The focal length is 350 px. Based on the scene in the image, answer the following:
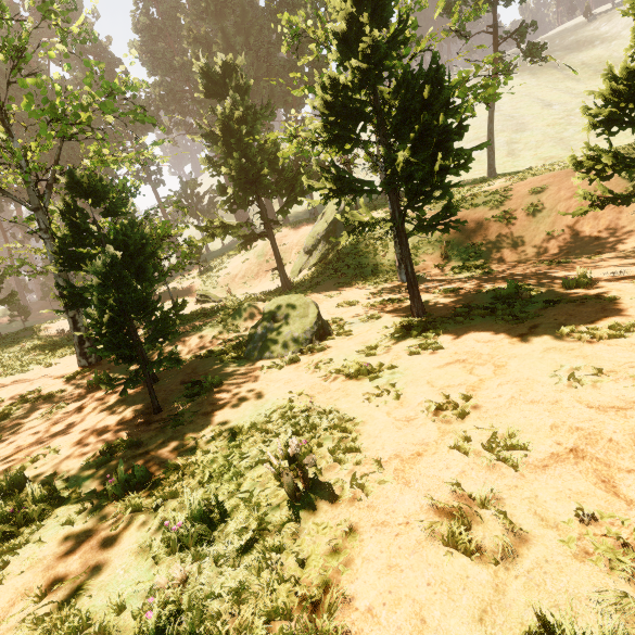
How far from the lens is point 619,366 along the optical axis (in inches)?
205

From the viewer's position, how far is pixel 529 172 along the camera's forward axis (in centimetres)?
2114

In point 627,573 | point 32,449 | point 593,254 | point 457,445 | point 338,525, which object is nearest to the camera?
point 627,573

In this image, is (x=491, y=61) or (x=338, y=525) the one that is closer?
(x=338, y=525)

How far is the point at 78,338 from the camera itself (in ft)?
42.8

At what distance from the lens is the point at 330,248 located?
2384 centimetres

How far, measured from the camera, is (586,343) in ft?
20.2

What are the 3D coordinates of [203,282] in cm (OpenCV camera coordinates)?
(-998, -304, 3014)

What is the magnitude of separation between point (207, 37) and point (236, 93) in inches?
948

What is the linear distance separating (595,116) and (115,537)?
39.0ft

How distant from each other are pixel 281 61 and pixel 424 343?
36039 millimetres

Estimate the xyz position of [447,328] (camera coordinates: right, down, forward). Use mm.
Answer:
(3250, 269, 8760)

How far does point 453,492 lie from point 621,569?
1.34 m

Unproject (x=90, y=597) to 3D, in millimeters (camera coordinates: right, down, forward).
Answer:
(-2237, 2758, 3389)

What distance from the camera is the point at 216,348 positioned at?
11973 millimetres

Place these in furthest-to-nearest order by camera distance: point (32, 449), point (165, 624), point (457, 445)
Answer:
point (32, 449)
point (457, 445)
point (165, 624)

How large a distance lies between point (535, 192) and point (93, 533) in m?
20.7

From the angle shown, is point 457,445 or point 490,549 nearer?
point 490,549

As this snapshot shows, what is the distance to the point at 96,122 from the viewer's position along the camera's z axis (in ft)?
128

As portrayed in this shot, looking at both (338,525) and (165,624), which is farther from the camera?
(338,525)

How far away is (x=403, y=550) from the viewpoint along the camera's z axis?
315 centimetres

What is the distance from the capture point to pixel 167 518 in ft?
13.1

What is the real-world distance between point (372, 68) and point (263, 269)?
2123cm
